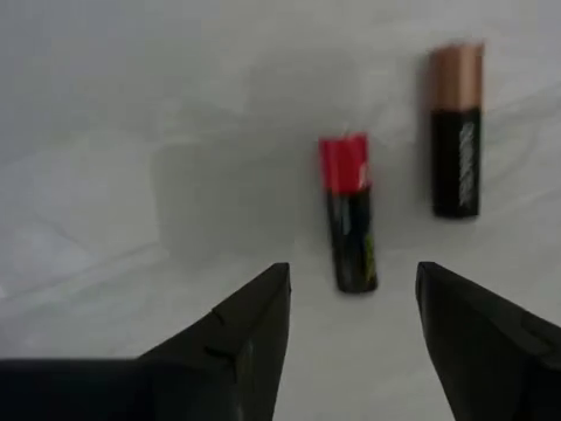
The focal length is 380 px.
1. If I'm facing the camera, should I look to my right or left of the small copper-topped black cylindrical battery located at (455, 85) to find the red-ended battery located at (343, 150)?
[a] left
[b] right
b
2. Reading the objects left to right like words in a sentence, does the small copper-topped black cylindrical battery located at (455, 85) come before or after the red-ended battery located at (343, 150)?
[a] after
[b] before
a
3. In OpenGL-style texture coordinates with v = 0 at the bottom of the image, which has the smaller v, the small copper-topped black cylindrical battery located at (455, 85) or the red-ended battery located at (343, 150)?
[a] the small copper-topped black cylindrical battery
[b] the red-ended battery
b
